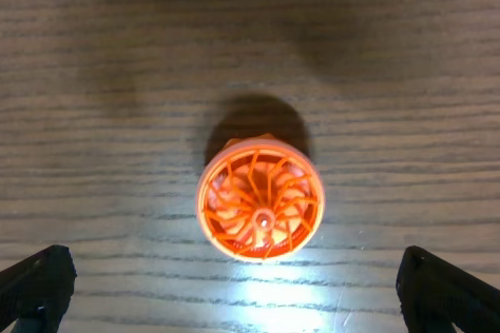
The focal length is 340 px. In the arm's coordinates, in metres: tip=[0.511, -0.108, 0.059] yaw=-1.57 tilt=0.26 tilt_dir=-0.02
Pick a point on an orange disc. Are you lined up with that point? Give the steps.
Orange disc: pixel (261, 195)
Going straight down, the gripper lands at: (227, 207)
Offset right in the image ≈ 0.013 m
Offset up in the image ≈ 0.005 m
Image right, in the arm's axes = (cos(yaw), sin(yaw)) = (cos(-1.57), sin(-1.57)) = (0.001, -1.000)
Image up, in the arm's axes = (-sin(yaw), cos(yaw)) = (1.000, 0.001)
Move = offset right × image right + offset up × image up = 0.013 × (0.001, -1.000) + 0.005 × (1.000, 0.001) = (0.005, -0.013) m
New position = tip + move = (0.511, -0.108) + (0.005, -0.013) = (0.516, -0.121) m
Length of the move = √(0.005² + (-0.013)²) = 0.014 m
Lined up (within 0.02 m)? 0.014 < 0.02, so yes
